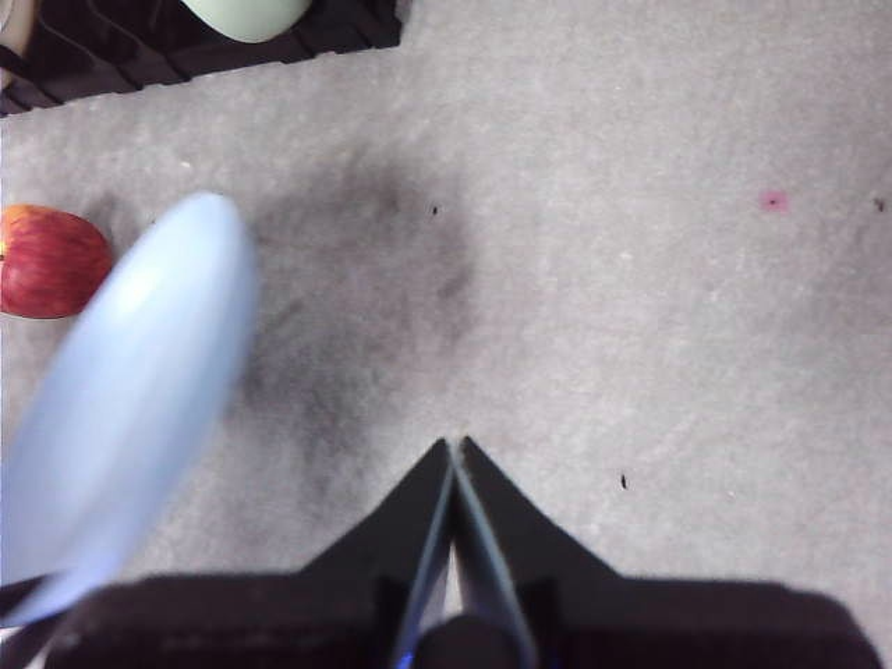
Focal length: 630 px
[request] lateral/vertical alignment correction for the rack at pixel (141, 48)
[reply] 20.4 cm to the left, then 9.7 cm up
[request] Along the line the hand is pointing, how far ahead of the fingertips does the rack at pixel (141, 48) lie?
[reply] 33.4 cm
